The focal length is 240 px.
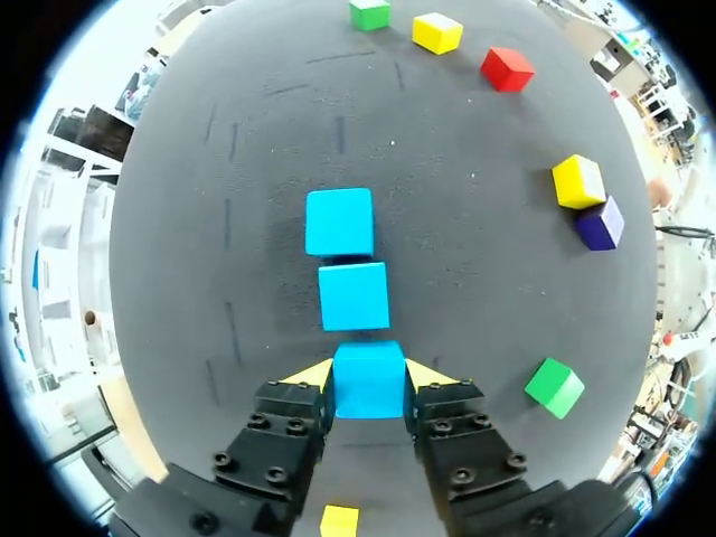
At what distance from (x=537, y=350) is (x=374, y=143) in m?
0.178

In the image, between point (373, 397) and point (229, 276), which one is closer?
point (373, 397)

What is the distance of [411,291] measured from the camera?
0.433 ft

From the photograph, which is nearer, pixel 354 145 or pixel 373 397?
pixel 373 397

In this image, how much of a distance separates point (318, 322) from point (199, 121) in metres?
0.215

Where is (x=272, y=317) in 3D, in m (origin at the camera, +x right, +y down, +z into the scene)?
(-0.060, 0.027, 0.136)

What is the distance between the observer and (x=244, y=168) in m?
0.138

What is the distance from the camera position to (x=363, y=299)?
0.104 metres

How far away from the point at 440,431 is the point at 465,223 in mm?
113

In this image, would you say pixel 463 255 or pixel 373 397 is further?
pixel 463 255

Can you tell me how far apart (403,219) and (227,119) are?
171 mm

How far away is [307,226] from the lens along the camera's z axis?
10.5cm

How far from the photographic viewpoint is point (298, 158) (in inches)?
5.36

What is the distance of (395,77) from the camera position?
13.3 cm

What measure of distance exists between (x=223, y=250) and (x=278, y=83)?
14.5cm

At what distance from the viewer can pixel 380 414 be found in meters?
0.095

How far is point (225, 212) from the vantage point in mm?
139

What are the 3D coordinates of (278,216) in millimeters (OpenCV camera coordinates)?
(-57, -36, 137)

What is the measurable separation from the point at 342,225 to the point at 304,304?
0.189 feet

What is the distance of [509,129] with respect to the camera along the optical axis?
0.419 feet

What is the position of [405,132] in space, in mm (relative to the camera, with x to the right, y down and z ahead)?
(24, -92, 132)
